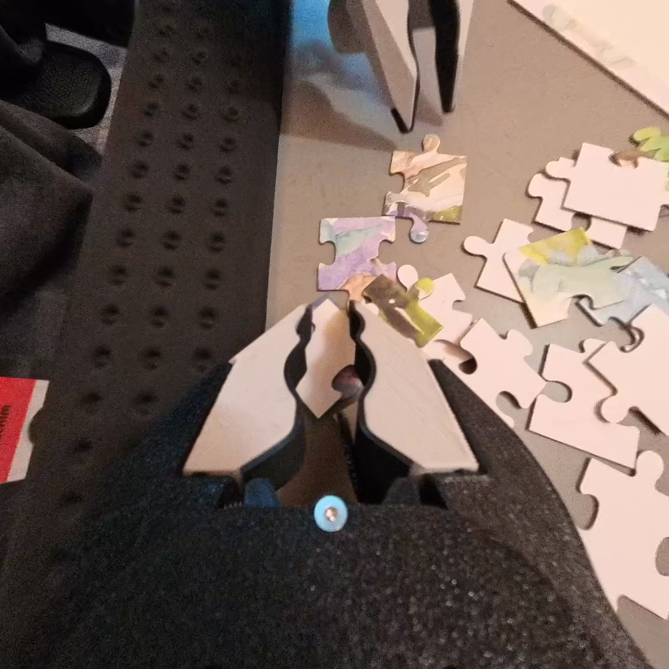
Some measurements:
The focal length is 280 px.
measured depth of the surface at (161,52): 18 cm
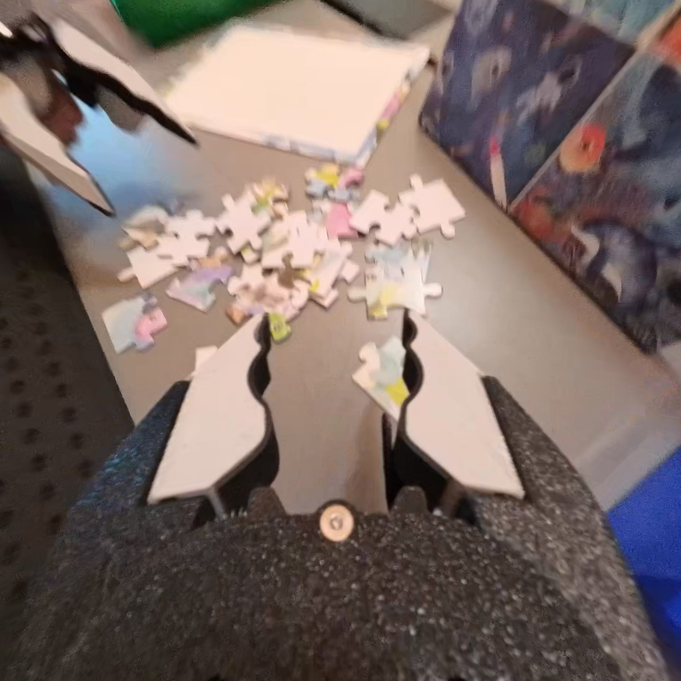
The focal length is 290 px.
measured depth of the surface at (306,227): 26 cm
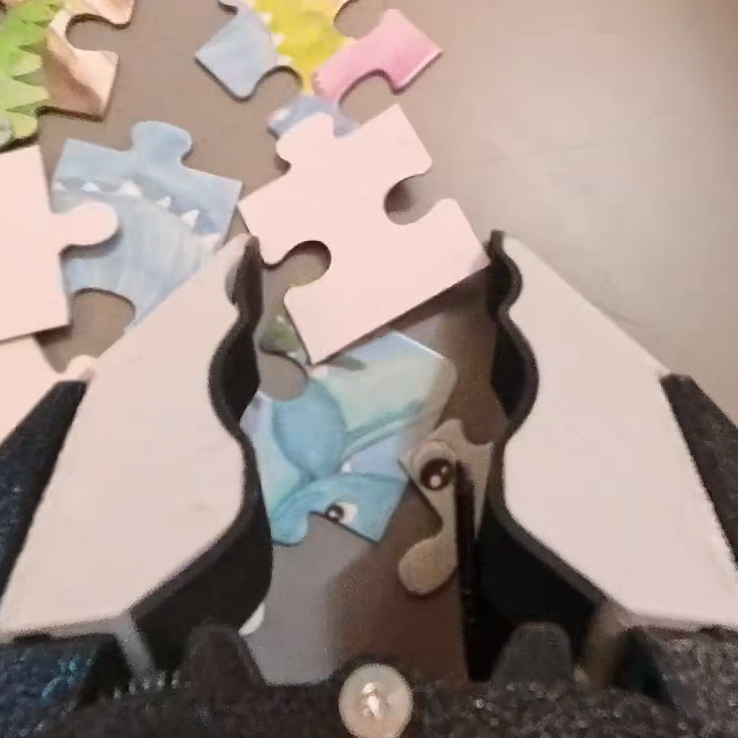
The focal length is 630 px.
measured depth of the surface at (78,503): 8 cm
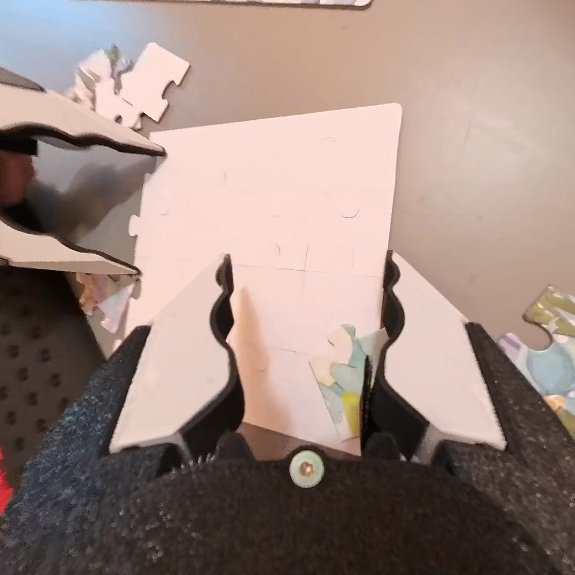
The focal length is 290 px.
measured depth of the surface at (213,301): 10 cm
